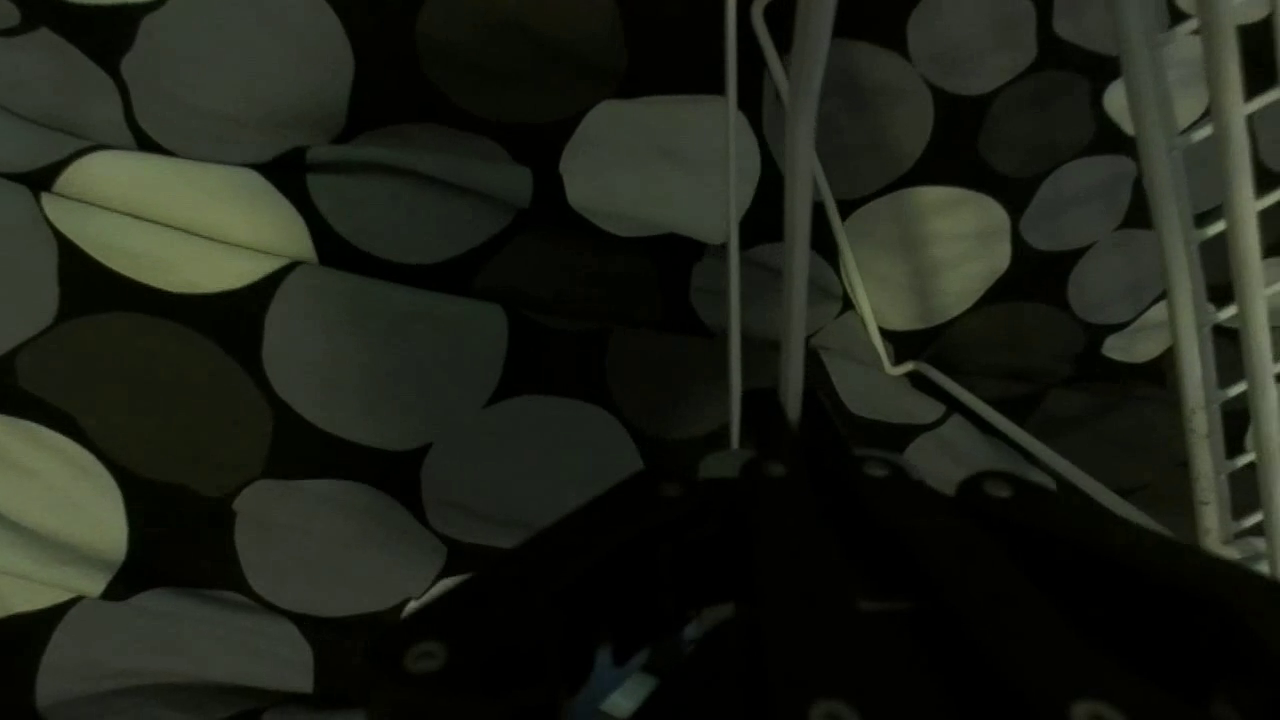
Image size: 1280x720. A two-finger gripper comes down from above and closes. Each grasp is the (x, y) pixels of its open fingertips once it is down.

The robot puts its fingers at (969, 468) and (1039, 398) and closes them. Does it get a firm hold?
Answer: Yes

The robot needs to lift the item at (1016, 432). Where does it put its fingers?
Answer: [[980, 452], [1028, 412]]

